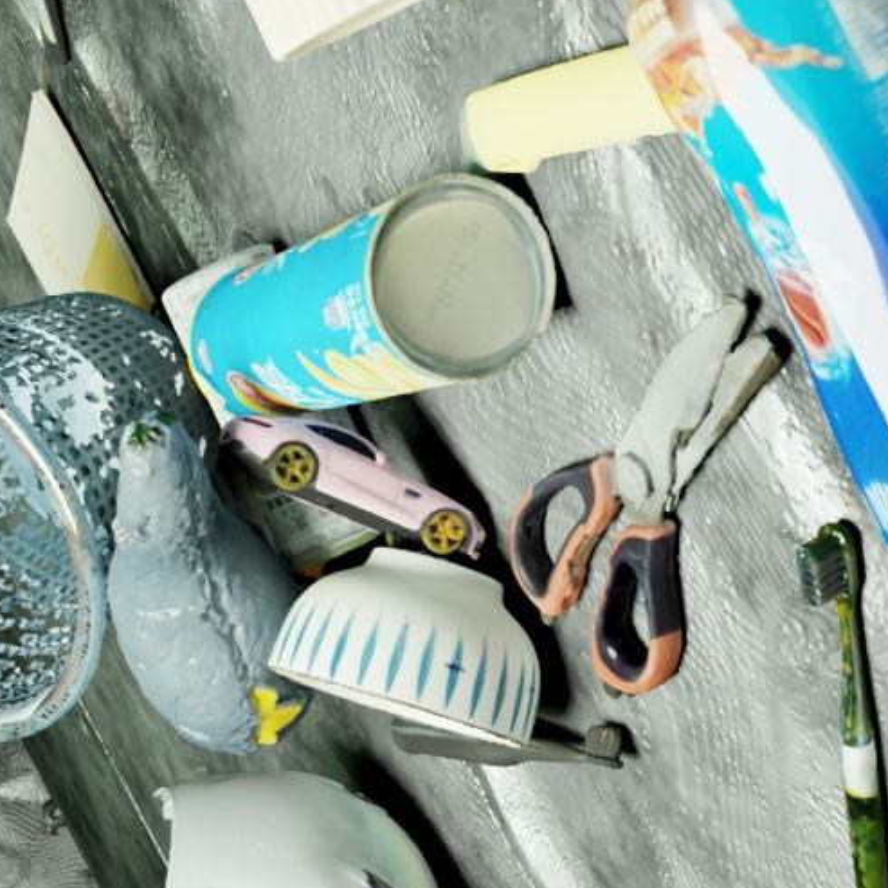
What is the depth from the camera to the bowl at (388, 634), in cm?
71.3
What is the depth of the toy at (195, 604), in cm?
80.4
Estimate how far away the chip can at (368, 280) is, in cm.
64.4
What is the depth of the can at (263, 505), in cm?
78.0
